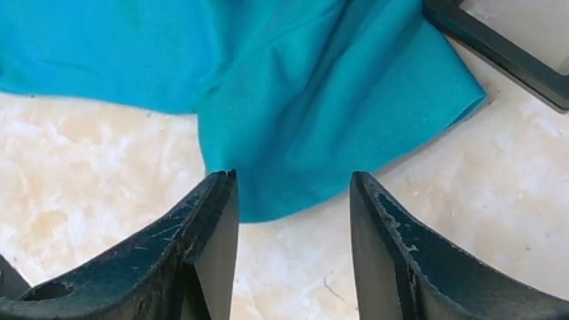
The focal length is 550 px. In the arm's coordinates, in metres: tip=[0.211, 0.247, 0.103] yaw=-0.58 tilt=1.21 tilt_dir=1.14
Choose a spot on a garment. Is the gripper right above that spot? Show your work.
Garment: pixel (313, 70)
Spot straight below the gripper: (370, 219)
Gap right in the image ≈ -0.018 m
Gap up in the image ≈ 0.061 m
Image right, in the arm's axes = (cos(yaw), sin(yaw)) = (cos(-0.58), sin(-0.58)) = (0.836, -0.548)
Image up, in the arm's axes = (-sin(yaw), cos(yaw)) = (0.548, 0.836)
Move = gap right * image right + gap up * image up = -0.018 * (0.836, -0.548) + 0.061 * (0.548, 0.836) = (0.018, 0.061) m
New position = tip + move = (0.211, 0.247) + (0.018, 0.061) = (0.229, 0.308) m
Length of the move = sqrt(0.018^2 + 0.061^2) = 0.064 m
Lined up (within 0.02 m)? 0.064 >= 0.02, so no
